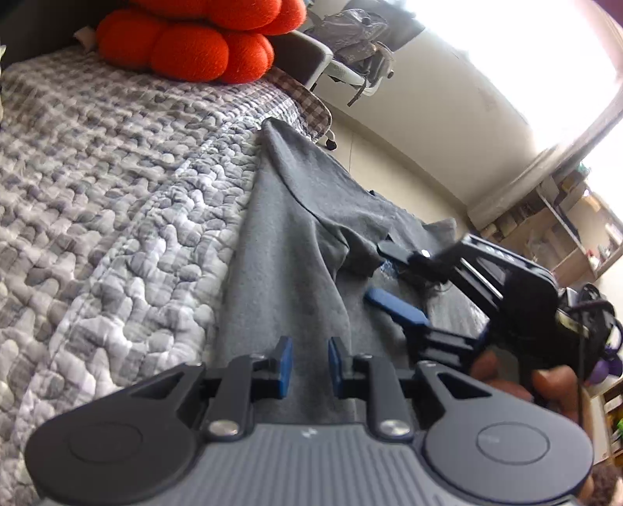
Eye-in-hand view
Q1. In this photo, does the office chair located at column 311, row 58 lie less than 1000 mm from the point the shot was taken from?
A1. yep

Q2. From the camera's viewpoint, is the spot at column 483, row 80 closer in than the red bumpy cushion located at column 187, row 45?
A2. nope

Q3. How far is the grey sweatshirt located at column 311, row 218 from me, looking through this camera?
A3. The grey sweatshirt located at column 311, row 218 sits about 25.6 cm away.

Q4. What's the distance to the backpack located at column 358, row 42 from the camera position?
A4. Approximately 120.4 cm.

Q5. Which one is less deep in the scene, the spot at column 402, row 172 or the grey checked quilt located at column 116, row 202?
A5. Looks like the grey checked quilt located at column 116, row 202.

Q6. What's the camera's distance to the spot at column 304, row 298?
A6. Roughly 19.8 cm.

